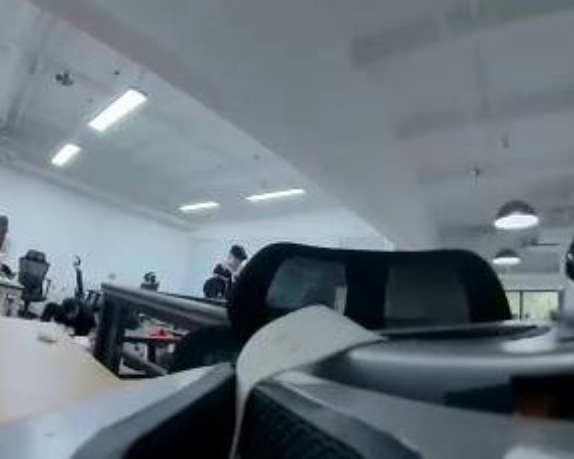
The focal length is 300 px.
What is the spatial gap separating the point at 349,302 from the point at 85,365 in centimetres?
86.1

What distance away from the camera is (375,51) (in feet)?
10.064

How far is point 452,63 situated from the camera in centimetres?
308.6

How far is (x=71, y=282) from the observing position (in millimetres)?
5001

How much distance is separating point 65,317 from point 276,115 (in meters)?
3.256

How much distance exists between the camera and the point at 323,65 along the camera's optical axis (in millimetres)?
2651

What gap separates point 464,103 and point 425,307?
4.249 metres

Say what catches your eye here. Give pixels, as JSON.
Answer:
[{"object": "light grey bag strap", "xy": [282, 347]}]

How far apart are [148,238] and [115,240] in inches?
28.35

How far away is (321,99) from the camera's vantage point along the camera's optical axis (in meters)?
2.602

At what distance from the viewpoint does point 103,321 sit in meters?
1.114

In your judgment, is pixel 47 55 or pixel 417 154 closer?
pixel 47 55

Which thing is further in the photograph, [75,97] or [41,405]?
[75,97]

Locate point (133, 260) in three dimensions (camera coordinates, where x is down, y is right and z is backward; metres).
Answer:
(0.658, -3.048, -5.599)

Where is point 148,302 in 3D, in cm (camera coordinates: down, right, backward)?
(25.2, -45.6, -93.3)

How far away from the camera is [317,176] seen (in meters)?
2.774

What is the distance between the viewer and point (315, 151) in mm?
2504

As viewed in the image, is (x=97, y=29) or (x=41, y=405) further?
(x=97, y=29)
